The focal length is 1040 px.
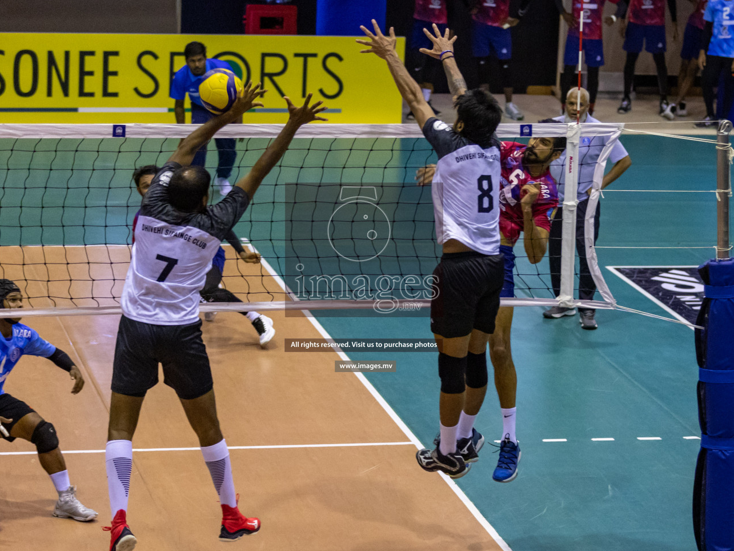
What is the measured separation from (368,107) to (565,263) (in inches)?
389

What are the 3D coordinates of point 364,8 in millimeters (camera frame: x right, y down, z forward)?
(-45, -4209, 16366)

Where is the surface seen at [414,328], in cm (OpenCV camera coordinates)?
(45, 50, 973)

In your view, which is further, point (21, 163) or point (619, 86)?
point (619, 86)

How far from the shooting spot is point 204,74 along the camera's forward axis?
478 inches

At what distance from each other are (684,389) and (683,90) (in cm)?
1143

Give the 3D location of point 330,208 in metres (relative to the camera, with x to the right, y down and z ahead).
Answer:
(-0.47, -0.86, 13.41)

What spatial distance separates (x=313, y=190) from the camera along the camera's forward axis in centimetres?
1431

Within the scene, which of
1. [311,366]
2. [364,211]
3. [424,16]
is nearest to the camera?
[311,366]

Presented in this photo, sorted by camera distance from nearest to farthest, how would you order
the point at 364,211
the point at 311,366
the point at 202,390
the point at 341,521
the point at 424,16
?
the point at 202,390
the point at 341,521
the point at 311,366
the point at 364,211
the point at 424,16

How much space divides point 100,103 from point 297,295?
711 centimetres

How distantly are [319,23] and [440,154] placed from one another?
38.1 ft

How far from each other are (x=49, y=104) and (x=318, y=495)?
35.1ft

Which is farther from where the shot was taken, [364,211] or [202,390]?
[364,211]

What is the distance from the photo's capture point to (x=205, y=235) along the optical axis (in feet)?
17.0

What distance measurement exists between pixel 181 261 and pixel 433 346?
4428mm

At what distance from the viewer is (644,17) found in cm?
1840

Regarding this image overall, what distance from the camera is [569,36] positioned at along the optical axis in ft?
58.1

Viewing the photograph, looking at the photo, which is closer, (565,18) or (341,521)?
(341,521)

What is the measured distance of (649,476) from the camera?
7133 millimetres

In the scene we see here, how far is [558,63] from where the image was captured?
19.9 m

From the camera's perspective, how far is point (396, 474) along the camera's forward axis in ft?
23.2

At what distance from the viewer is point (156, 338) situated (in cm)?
524
